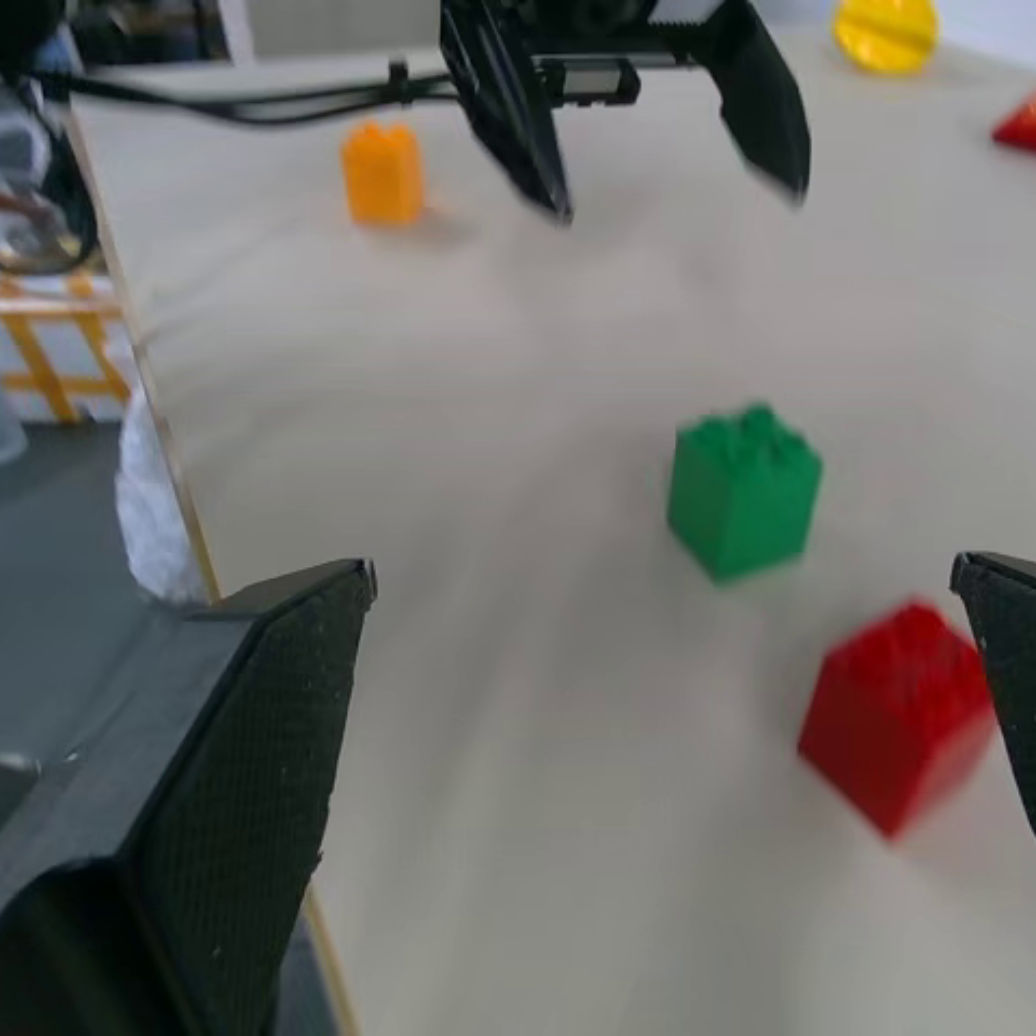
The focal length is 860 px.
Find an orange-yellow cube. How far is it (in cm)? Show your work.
Location: (380, 171)
Edges: (376, 122), (389, 227)
Size in pixels = √((389 - 376)² + (227 - 122)²) = 106 px
Actual size ≈ 5.0 cm
Depth = focal length × actual size / size in pixels = 860 × 5.0 / 106 = 40.6 cm
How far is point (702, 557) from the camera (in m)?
0.251
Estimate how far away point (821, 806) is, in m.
0.193
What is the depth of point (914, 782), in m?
0.173
